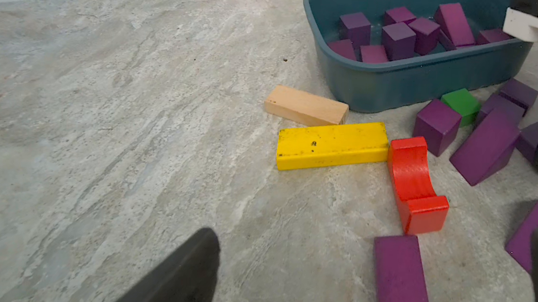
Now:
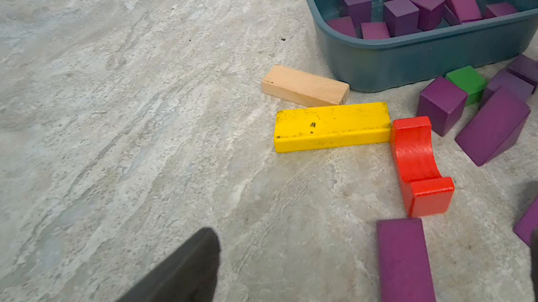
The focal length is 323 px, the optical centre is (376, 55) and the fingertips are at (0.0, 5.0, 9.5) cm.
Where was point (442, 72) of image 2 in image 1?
[437, 95]
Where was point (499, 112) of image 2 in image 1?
[491, 134]
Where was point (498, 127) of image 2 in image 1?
[490, 148]
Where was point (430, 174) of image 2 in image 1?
[425, 193]
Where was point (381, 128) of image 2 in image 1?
[379, 148]
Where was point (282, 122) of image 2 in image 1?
[284, 140]
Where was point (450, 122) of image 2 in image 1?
[445, 143]
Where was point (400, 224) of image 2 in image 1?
[397, 241]
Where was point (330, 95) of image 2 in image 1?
[330, 115]
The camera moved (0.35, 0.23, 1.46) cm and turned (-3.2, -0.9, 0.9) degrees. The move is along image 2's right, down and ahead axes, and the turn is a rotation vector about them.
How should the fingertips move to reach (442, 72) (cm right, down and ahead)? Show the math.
Same point in image 1: (437, 95)
Lens distortion: small
Corrected for the turn = (437, 95) rotated by (3.2, 0.9, -0.9) degrees = (442, 76)
Parallax in y = 76 − 72 = 4 px, too small to triangulate
Estimated depth ≈ 30.6 cm
Right of the camera = (x − centre x) × depth / focal length = (442 − 376) × 30.6 / 323 = 6.3 cm
Down from the camera = (y − centre y) × depth / focal length = (72 − 55) × 30.6 / 323 = 1.6 cm
From the fingertips = (right, down, depth) − fingertips = (6.3, 1.6, 30.6) − (0.0, 5.0, 9.5) = (6.3, -3.4, 21.1) cm
Is that point where the fingertips would close? no
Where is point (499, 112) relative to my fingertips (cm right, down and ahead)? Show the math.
Same point in image 1: (491, 134)
Lens distortion: small
Corrected for the turn = (491, 134) rotated by (3.2, 0.9, -0.9) degrees = (496, 114)
Parallax in x = 496 − 499 = -3 px, too small to triangulate
Estimated depth ≈ 24.7 cm
Right of the camera ≈ 9.4 cm
Down from the camera ≈ 4.1 cm
From the fingertips = (right, down, depth) − fingertips = (9.4, 4.1, 24.7) − (0.0, 5.0, 9.5) = (9.4, -0.9, 15.2) cm
Is that point where the fingertips would close? no
